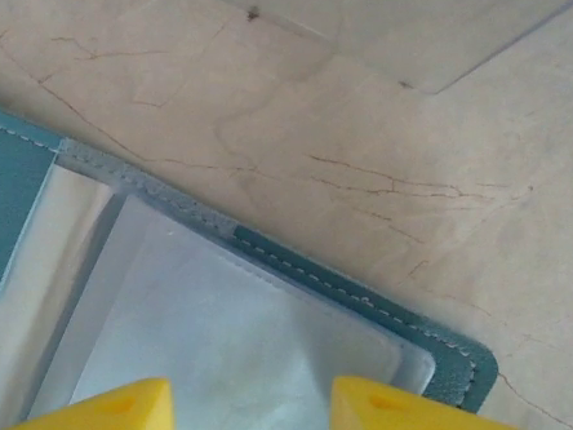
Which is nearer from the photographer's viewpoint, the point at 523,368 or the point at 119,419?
the point at 119,419

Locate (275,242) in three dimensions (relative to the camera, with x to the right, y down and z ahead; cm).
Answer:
(-0.2, 0.6, 10.8)

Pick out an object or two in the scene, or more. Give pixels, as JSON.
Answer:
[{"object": "clear plastic sleeve", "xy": [223, 350]}]

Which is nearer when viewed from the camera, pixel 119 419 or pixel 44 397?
pixel 119 419

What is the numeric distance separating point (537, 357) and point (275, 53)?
0.082 metres

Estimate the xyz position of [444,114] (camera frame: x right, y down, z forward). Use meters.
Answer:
(0.031, -0.020, 0.103)

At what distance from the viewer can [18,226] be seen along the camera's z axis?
0.357 ft

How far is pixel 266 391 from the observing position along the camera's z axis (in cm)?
10.8

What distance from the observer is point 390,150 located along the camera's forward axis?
105 mm

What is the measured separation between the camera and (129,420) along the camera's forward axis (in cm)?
7.2

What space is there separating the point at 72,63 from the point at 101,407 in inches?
2.92

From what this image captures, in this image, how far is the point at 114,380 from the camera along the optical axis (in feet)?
0.362

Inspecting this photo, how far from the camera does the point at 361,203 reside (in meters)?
0.107

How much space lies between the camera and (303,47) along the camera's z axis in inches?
4.11

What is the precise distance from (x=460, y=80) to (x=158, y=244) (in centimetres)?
7.1

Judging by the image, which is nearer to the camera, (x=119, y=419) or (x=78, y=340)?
(x=119, y=419)

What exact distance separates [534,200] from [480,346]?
3.1cm

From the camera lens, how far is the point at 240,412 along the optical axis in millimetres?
109
